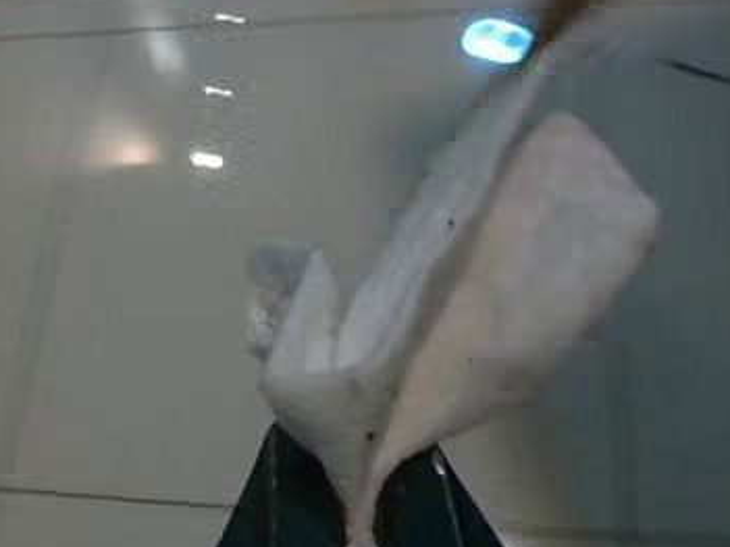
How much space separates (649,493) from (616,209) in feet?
2.709

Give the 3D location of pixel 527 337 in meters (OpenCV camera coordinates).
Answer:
(0.018, 0.007, 0.097)

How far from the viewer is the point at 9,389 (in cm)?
84.6

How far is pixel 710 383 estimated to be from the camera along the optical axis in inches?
34.67

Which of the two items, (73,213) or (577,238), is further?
(73,213)

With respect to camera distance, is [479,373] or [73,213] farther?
[73,213]

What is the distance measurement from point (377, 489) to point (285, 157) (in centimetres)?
88.1

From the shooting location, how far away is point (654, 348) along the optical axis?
88.2 centimetres

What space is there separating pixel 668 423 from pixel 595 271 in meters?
0.831

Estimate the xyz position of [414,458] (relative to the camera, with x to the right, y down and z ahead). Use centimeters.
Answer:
(0.5, 1.9, 8.7)

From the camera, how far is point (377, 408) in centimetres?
8.7

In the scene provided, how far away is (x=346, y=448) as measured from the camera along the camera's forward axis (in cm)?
8.4

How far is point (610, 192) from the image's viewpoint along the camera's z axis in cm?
10.6

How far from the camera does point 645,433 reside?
2.849ft

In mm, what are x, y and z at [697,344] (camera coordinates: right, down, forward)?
(328, 71, 885)

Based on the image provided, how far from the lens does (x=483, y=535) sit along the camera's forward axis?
7.7 centimetres

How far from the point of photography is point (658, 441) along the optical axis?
0.869 m

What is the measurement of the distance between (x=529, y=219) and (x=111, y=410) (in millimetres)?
795

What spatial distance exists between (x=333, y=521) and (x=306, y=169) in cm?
87.1

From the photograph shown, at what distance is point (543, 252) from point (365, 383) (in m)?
0.028
